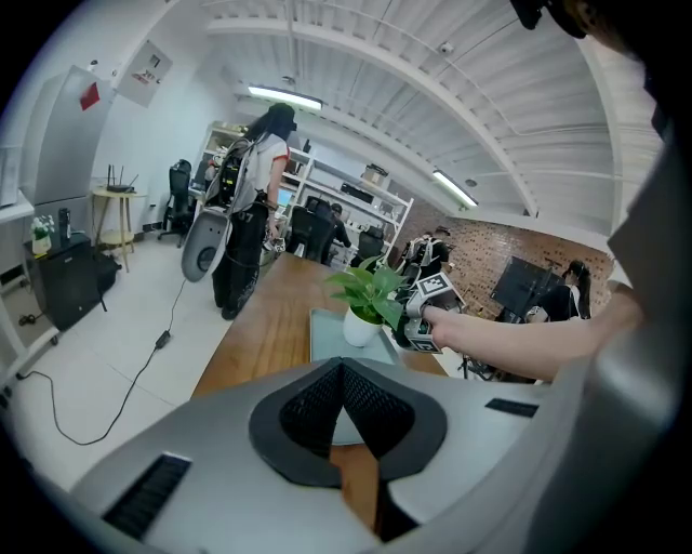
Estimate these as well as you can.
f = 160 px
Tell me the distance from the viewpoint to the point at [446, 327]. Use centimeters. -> 25.0 centimeters.
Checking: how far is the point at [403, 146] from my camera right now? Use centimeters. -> 266.1 centimeters.
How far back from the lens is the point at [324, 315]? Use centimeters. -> 48.2 centimeters.
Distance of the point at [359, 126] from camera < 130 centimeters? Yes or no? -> No.
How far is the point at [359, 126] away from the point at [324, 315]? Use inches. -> 138.3 inches.
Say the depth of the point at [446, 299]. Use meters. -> 0.295 meters.
